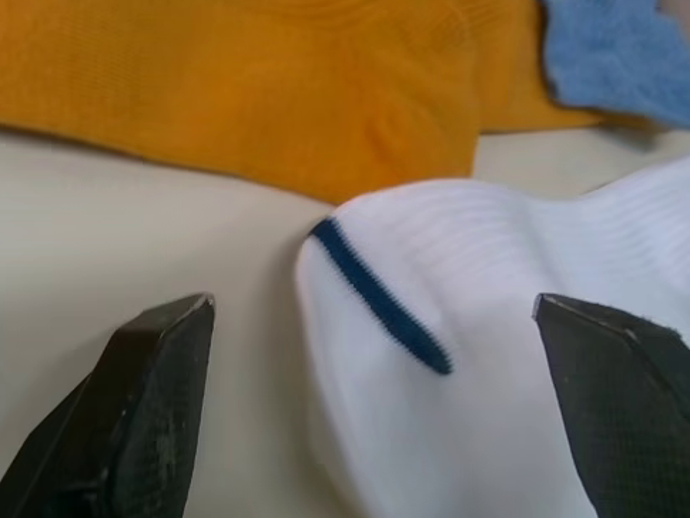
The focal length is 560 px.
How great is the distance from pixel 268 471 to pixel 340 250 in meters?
0.047

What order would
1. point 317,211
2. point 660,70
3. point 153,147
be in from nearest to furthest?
1. point 153,147
2. point 317,211
3. point 660,70

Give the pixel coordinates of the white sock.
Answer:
[509, 387]

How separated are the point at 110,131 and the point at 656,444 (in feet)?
0.331

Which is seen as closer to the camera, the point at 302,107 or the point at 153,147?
the point at 153,147

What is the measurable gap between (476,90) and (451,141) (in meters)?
0.034

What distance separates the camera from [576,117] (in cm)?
21.7

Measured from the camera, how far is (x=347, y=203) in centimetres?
12.9

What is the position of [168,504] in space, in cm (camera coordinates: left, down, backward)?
(2.4, 3.4, -7.6)

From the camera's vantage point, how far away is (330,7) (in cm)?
14.7

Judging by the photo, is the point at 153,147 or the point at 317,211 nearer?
the point at 153,147

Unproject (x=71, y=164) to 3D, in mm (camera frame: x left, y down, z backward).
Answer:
(52, -18, -106)

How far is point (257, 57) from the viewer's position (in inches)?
5.16

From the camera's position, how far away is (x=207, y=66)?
12.2 cm

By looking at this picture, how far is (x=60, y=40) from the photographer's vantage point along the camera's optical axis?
0.322ft

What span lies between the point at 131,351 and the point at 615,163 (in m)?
0.208

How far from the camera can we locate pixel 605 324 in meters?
0.083

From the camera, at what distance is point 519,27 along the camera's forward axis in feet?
0.673
